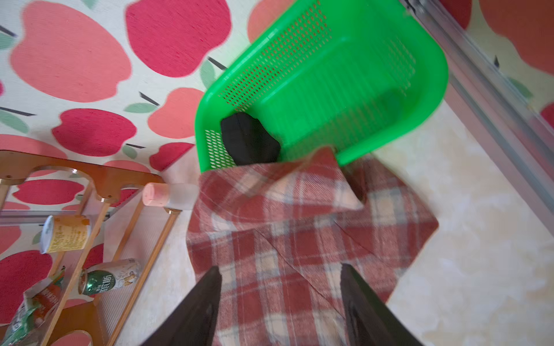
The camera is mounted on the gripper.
Q1. Which is farther out, the spot at (378, 189) or the spot at (163, 282)?
A) the spot at (378, 189) B) the spot at (163, 282)
A1. B) the spot at (163, 282)

Q2. Tell me: the spot at (48, 30) or the spot at (429, 259), which is nearer the camera?
A) the spot at (429, 259) B) the spot at (48, 30)
A2. A) the spot at (429, 259)

Q3. For the log: distance between the spot at (163, 282) and the spot at (445, 188)?
A) 41.0 inches B) 15.7 inches C) 25.4 inches D) 66.3 inches
A3. C) 25.4 inches

Q4. distance from camera to the spot at (445, 188)?
A) 14.8 inches B) 10.0 inches
A4. B) 10.0 inches

